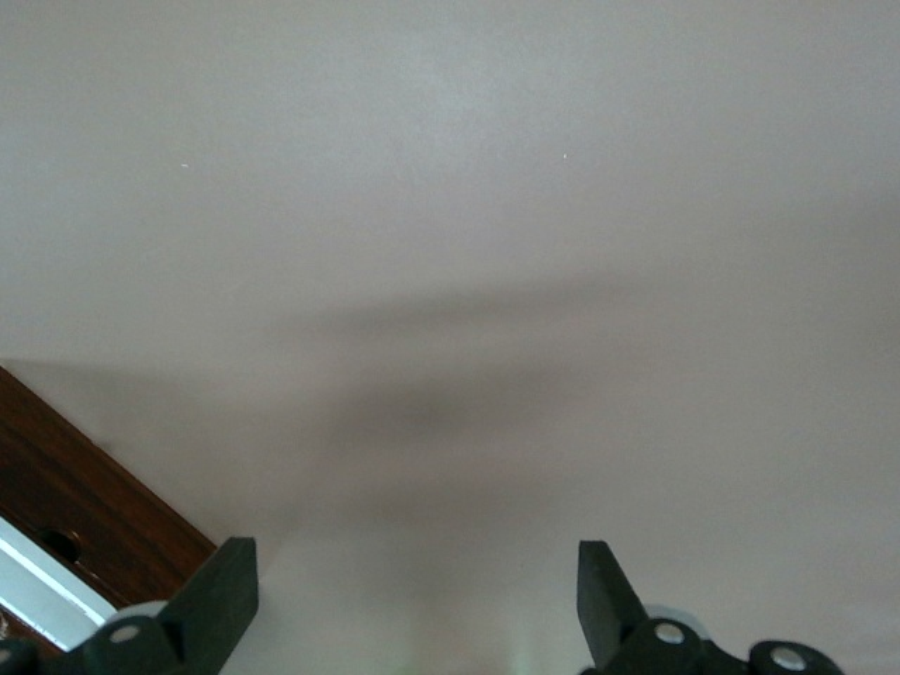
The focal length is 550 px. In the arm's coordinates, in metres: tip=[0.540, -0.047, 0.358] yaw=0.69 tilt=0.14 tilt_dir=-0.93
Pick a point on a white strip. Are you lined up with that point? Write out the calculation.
White strip: pixel (37, 598)
Going straight down, the gripper lands at: (441, 281)
Offset right in the picture: about -0.301 m
Offset up in the picture: about -0.203 m
Picture right, in the arm's axes = (cos(yaw), sin(yaw)) = (cos(0.69), sin(0.69)) = (0.771, 0.637)
Picture up, in the arm's axes = (-sin(yaw), cos(yaw)) = (-0.637, 0.771)
Move = offset right * picture right + offset up * picture up = -0.301 * (0.771, 0.637) + (-0.203) * (-0.637, 0.771) = (-0.103, -0.348) m
Target = tip + move = (0.540, -0.047) + (-0.103, -0.348) = (0.437, -0.395) m
Distance to move = sqrt((-0.103)^2 + (-0.348)^2) = 0.363 m
Lined up (within 0.02 m)? 0.363 >= 0.02, so no
